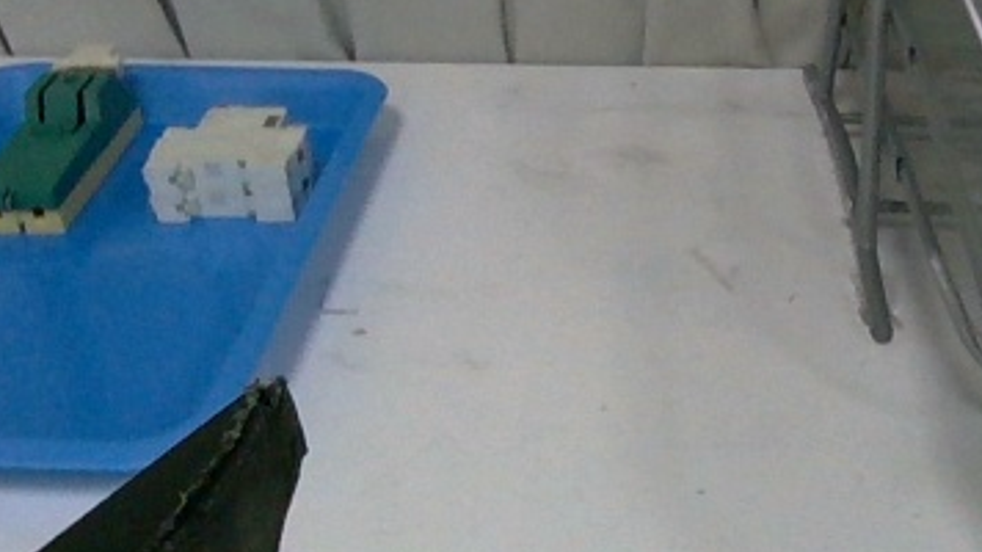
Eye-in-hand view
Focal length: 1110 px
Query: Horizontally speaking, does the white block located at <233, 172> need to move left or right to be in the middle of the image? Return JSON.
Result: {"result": "right"}
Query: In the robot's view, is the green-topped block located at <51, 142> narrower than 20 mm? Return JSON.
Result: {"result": false}
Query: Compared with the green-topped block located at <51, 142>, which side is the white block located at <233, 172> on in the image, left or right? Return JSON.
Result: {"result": "right"}
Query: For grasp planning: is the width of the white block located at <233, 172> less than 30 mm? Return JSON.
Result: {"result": false}
